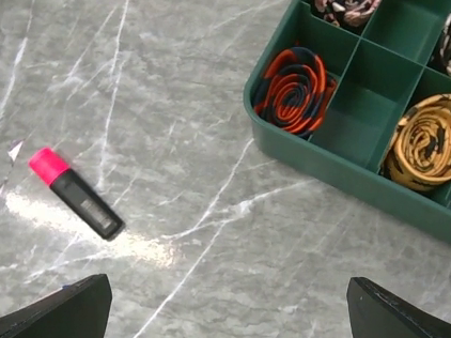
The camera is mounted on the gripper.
Right now, the pink-black highlighter is thirty-one centimetres from the gripper tips.
